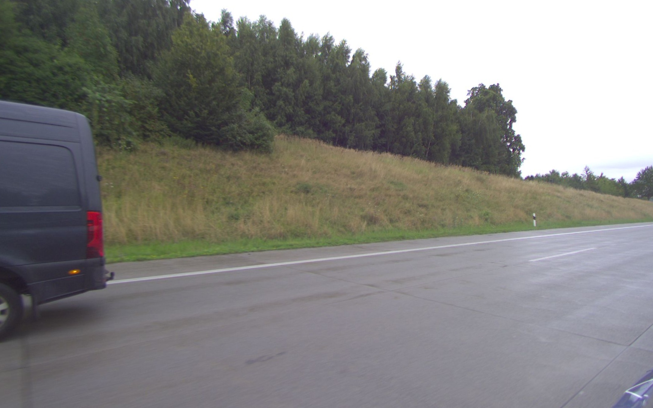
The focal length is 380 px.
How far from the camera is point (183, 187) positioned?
18097 mm

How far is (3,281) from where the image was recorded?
419 centimetres

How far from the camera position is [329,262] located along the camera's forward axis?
991cm

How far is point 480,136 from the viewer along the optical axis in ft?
205

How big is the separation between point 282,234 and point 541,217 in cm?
2803

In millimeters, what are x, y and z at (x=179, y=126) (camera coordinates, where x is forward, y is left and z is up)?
(24455, 9400, 4773)

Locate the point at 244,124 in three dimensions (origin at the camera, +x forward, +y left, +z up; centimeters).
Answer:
(2577, 557, 518)

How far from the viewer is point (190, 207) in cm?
1646

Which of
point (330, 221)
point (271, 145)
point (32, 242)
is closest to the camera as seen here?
point (32, 242)

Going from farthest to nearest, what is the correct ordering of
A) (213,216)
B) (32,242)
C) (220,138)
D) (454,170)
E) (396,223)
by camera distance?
(454,170) → (220,138) → (396,223) → (213,216) → (32,242)

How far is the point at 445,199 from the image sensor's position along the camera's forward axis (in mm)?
30515

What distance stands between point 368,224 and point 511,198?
23.9 metres

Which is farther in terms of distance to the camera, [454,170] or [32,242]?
[454,170]

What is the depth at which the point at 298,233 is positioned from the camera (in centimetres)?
1741

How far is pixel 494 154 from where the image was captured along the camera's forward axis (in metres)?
65.0

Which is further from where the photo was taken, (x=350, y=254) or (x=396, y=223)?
(x=396, y=223)

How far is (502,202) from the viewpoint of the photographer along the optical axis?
117 feet

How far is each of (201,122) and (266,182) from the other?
6434mm

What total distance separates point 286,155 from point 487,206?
58.0 feet

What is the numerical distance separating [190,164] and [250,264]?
12.6 metres

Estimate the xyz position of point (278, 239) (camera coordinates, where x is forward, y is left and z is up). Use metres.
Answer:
(14.59, 1.85, -1.33)

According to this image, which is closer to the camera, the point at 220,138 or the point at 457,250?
the point at 457,250

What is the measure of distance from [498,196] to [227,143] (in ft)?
86.9
